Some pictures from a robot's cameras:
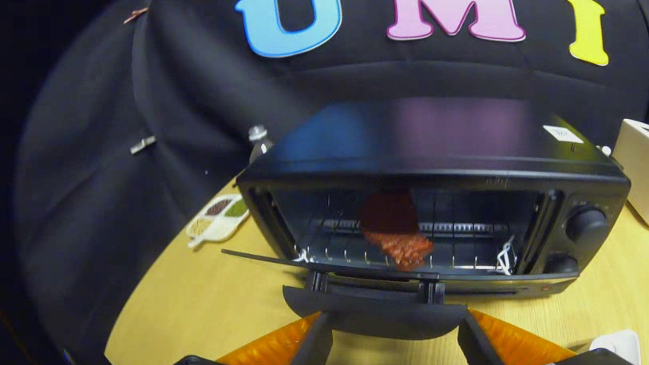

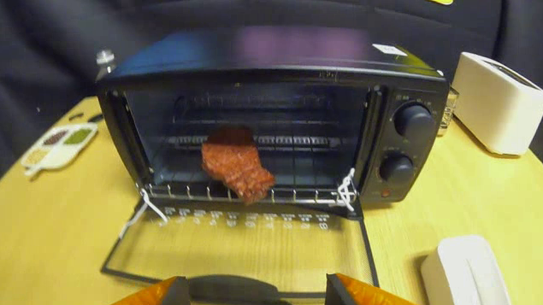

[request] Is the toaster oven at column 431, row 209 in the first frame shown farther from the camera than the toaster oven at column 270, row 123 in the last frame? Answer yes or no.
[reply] No.
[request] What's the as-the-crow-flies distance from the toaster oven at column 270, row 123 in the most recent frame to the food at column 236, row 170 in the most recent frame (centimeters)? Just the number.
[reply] 15.5
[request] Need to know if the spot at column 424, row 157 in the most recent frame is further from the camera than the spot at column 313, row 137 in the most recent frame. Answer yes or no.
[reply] No.
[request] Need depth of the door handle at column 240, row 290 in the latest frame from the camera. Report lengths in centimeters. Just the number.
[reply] 23.1
